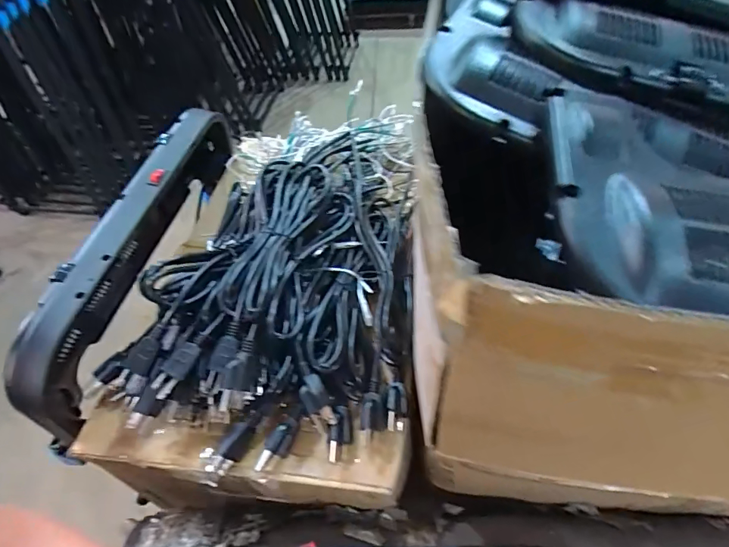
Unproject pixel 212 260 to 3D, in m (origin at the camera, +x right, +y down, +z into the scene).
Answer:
(-0.171, -0.014, 0.505)

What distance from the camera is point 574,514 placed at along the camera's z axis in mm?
457

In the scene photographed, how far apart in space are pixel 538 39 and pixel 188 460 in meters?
0.488

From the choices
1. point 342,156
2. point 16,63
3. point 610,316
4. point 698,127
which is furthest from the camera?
point 16,63

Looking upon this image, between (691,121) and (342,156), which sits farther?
(342,156)

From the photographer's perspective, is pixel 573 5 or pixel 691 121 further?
pixel 573 5

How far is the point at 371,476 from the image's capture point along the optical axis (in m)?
0.420

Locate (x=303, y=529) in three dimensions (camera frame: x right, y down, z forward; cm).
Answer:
(-6.3, 26.9, 46.4)

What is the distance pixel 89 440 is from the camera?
47.6cm

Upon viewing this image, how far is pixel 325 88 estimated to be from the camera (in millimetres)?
2550

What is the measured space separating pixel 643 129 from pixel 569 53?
75mm

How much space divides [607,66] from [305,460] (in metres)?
0.426

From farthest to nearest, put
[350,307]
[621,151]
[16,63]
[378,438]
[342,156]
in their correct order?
1. [16,63]
2. [342,156]
3. [350,307]
4. [378,438]
5. [621,151]

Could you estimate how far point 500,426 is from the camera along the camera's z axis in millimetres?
335

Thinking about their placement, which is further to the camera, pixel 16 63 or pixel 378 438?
pixel 16 63

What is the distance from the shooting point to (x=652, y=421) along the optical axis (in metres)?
0.300

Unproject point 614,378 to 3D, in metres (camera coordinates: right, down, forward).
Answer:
(0.135, 0.056, 0.228)

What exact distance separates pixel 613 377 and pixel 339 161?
508 millimetres

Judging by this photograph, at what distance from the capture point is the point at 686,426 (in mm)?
301

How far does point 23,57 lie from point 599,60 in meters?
2.668

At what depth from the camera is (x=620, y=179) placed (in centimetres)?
23.8

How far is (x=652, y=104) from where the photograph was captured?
0.963ft

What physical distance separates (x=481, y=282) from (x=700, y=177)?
0.544 feet
